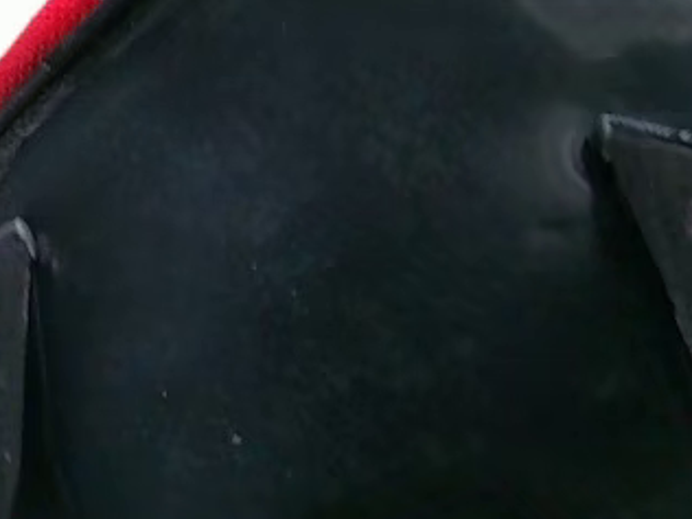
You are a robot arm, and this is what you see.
> In this picture, how far from the camera is the spot at (200, 320) (cm)? Format: JSON
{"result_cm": 9.6}
> Find the depth of the spot at (506, 355). In cm, please. Format: JSON
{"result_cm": 9.7}
> Give the depth of the spot at (390, 410) relative to the camera. In cm, please. Format: JSON
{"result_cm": 9.5}
> how far away is the spot at (307, 206) from the camera in this shot
In cm, please. Format: JSON
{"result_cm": 9.9}
> Please compute the straight-line distance between the spot at (390, 410) and the spot at (307, 206). In cm, please. Format: JSON
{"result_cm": 2.4}
> Given 20 centimeters, is the spot at (511, 130) nearer the camera than that? Format: JSON
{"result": true}
> How far is the spot at (220, 97) from where the picture was taken (cm)? Format: JSON
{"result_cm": 10.0}
